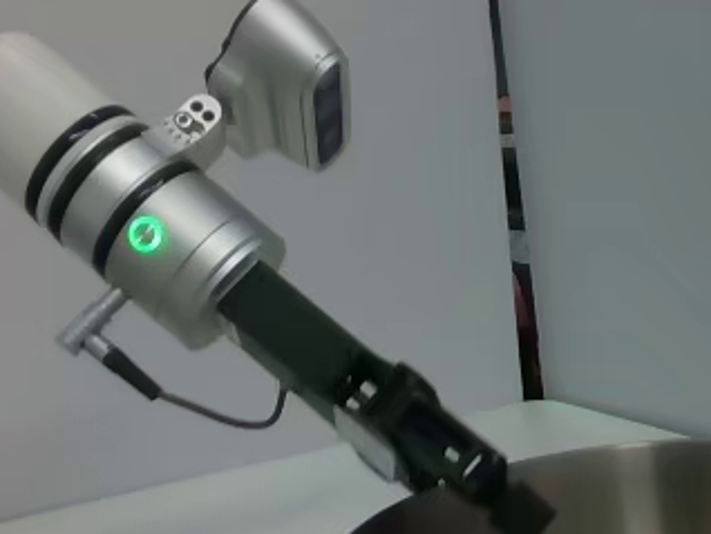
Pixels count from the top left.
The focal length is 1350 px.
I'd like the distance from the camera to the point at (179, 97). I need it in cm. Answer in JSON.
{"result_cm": 90.0}
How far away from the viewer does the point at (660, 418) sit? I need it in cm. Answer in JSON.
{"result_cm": 90.5}
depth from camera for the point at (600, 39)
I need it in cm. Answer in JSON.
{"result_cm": 89.5}
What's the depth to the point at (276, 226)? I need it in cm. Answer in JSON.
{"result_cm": 93.5}
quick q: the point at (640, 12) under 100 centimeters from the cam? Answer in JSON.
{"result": true}
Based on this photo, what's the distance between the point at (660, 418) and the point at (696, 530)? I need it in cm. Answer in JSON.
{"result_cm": 39.6}
